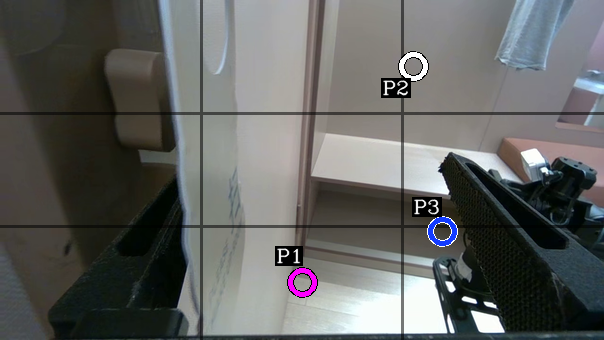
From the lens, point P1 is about 4.1 feet away.
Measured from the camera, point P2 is 4.8 feet away.
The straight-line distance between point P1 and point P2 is 3.6 feet.
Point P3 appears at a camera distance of 5.4 feet.
